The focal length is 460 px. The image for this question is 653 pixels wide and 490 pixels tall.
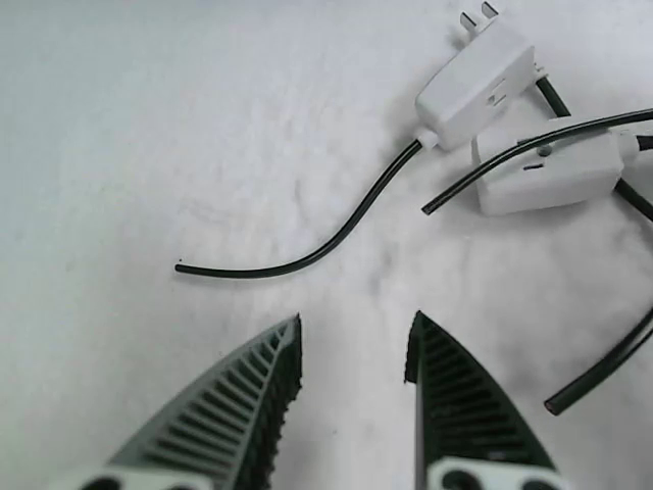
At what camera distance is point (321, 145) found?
0.196m

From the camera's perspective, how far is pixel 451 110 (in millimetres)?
167

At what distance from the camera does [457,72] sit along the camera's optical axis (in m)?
0.169

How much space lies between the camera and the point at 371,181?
7.33 inches

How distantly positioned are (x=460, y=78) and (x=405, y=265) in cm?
7.1

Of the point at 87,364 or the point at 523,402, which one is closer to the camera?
the point at 523,402

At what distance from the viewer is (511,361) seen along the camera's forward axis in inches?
5.98

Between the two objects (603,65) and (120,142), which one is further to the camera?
(120,142)

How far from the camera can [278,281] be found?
17.5 centimetres

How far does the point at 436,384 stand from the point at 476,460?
0.021m

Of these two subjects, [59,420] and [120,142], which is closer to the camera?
[59,420]

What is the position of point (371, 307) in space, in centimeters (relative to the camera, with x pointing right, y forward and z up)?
(1.9, 16.5, -2.4)

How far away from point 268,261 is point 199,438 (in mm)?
99

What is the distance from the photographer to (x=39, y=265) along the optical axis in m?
0.194

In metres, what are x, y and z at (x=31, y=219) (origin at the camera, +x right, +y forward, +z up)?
(-0.126, 0.204, 0.009)

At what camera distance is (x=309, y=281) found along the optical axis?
0.173 m

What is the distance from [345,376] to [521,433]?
79 mm
